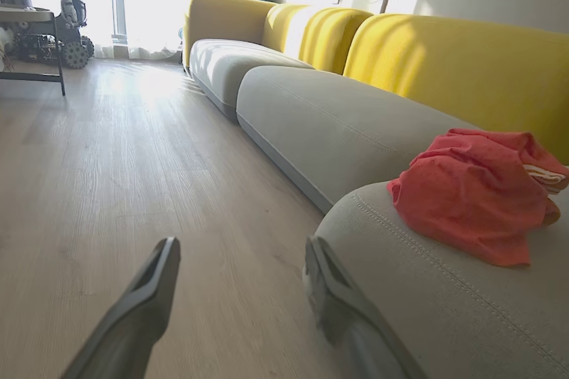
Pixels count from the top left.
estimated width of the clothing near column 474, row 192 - 219 mm
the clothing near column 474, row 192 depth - 410 mm
